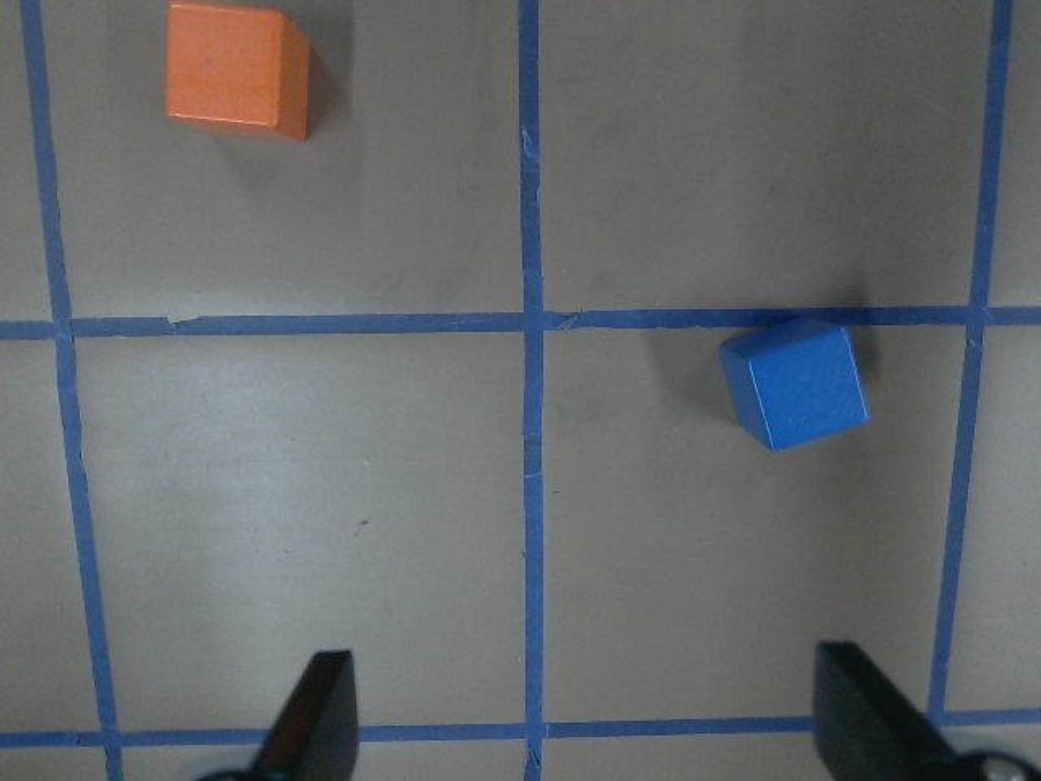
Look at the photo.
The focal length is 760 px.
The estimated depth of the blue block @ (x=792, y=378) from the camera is 352 millimetres.
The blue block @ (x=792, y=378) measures 63 millimetres across.
